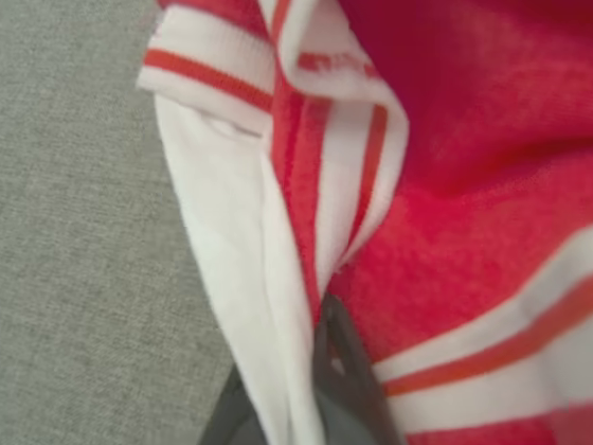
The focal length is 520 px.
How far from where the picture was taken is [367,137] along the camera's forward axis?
0.332 ft

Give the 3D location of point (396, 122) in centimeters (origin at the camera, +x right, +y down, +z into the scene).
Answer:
(1.9, -1.9, 10.4)

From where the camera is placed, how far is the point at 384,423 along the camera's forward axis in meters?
0.070

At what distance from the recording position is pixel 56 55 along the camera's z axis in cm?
18.5

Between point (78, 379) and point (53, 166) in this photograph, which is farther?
point (53, 166)

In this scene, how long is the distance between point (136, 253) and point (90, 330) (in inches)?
0.92

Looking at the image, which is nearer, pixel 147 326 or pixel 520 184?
pixel 520 184

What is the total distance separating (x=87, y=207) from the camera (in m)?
0.150

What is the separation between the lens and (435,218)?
106mm

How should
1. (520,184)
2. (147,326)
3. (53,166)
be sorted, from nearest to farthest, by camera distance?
1. (520,184)
2. (147,326)
3. (53,166)

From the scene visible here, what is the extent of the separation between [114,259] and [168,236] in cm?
1.7

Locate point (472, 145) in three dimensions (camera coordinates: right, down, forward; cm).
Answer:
(3.4, -1.5, 10.4)

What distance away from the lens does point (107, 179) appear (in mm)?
152

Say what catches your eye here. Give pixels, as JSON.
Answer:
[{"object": "white hem", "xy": [281, 386]}]

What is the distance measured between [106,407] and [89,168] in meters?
0.072

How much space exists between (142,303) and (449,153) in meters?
0.082

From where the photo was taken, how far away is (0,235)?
0.507 ft

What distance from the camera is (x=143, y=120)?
158 mm
